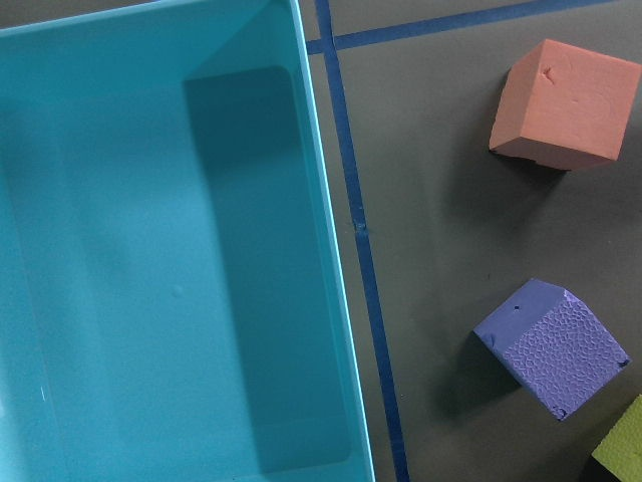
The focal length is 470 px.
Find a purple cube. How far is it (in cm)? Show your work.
Location: (551, 346)
Endpoints: (515, 379), (591, 310)
Span in pixels = √((591 − 515)² + (379 − 310)²) = 103 px
True span ≈ 6.4 cm
Distance from the camera = focal length × true span ÷ span in pixels = 470 × 6.4 ÷ 103 = 29.2 cm
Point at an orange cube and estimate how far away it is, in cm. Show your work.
Location: (568, 100)
Endpoints: (548, 166), (581, 48)
Span in pixels = √((581 − 548)² + (166 − 48)²) = 123 px
True span ≈ 7.9 cm
Distance from the camera = focal length × true span ÷ span in pixels = 470 × 7.9 ÷ 123 = 30.2 cm
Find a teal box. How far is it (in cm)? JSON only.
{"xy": [172, 251], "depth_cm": 34.6}
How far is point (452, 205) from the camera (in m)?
0.346
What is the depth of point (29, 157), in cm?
34.1
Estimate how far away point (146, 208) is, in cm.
34.4
